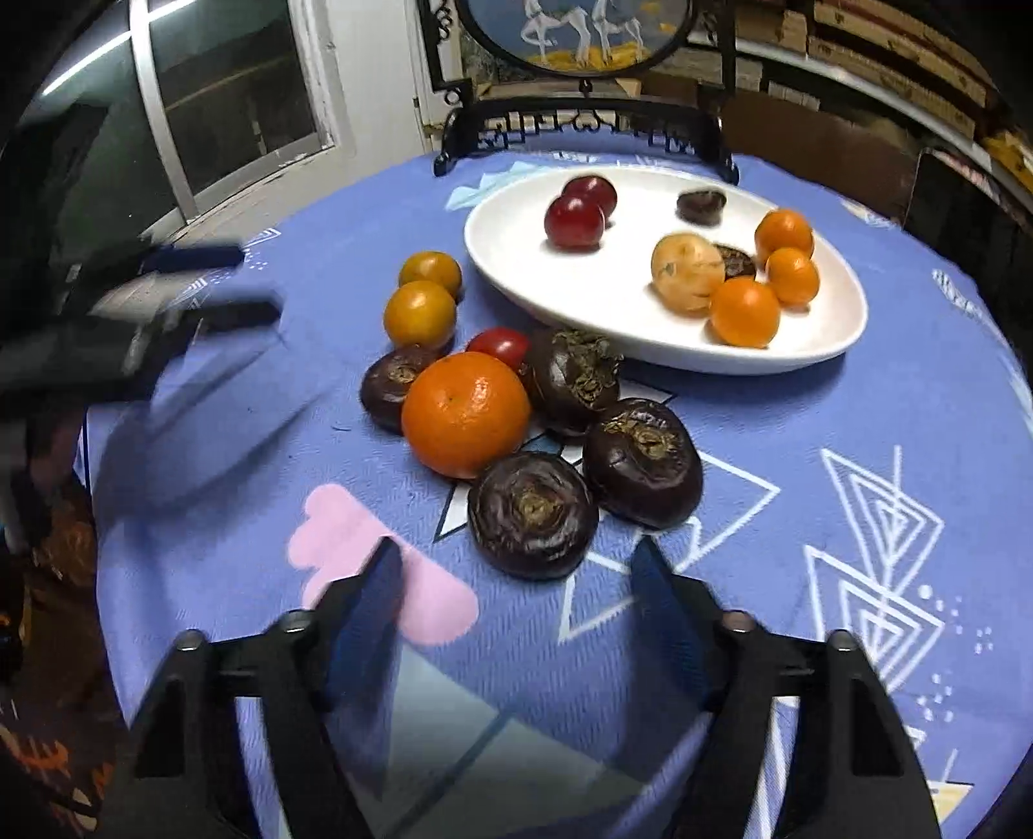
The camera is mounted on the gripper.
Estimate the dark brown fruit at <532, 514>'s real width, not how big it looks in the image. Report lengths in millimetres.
around 38 millimetres

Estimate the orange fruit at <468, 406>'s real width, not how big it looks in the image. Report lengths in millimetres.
around 45 millimetres

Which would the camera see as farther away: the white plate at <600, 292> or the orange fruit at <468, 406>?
the white plate

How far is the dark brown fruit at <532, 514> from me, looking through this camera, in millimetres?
around 118 millimetres

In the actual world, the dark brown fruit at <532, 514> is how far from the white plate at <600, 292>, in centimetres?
around 14.2 centimetres

